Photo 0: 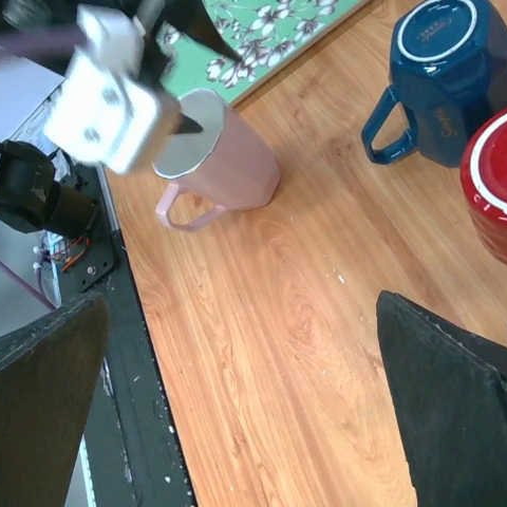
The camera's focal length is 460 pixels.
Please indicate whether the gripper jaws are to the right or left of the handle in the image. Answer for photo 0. left
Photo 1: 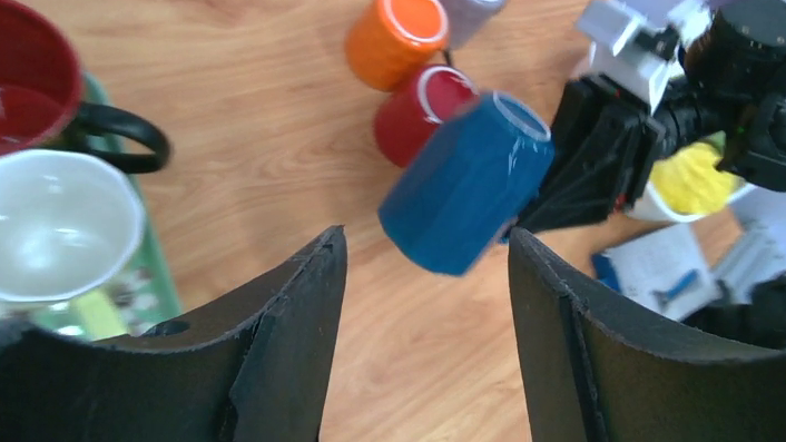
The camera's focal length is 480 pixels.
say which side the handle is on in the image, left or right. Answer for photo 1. left
